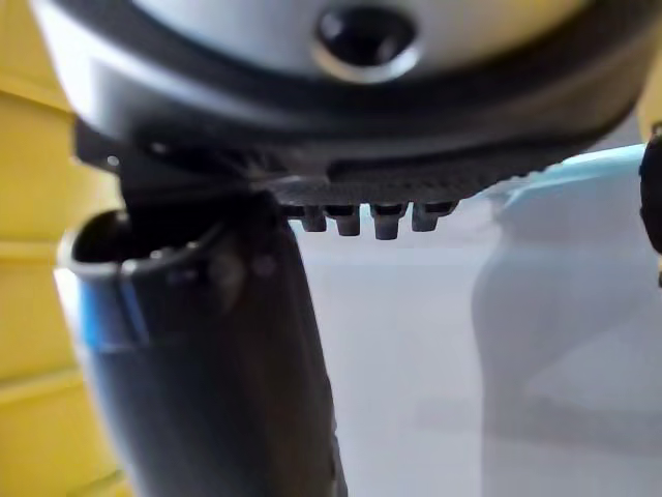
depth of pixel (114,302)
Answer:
About 4.2 cm
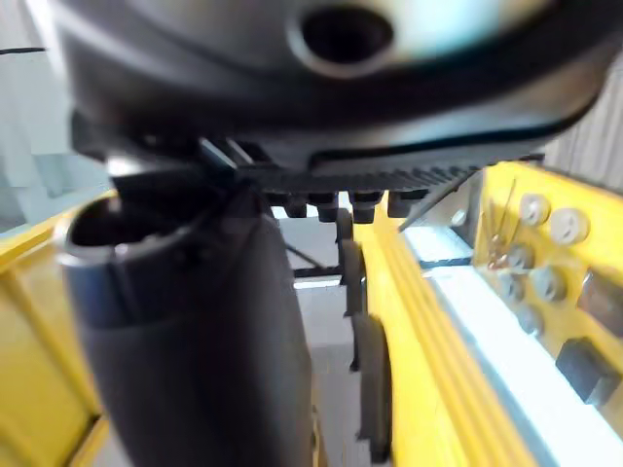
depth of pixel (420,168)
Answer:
About 6.4 cm
